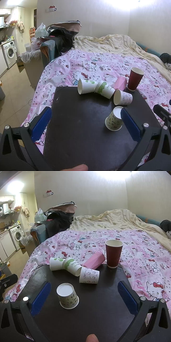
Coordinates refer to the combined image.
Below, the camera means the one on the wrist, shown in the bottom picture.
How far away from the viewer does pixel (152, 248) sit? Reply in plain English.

Around 50.1 centimeters.

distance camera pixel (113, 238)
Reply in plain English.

I'd say 67.8 centimeters.

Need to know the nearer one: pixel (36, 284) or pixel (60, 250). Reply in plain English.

Pixel (36, 284) is nearer.

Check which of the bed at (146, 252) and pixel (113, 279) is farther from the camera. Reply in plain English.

The bed at (146, 252) lies farther out.

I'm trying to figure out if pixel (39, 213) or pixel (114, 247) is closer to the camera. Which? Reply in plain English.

It looks like pixel (114, 247) is nearer.

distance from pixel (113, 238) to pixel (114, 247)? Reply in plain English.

roughly 38.5 centimeters

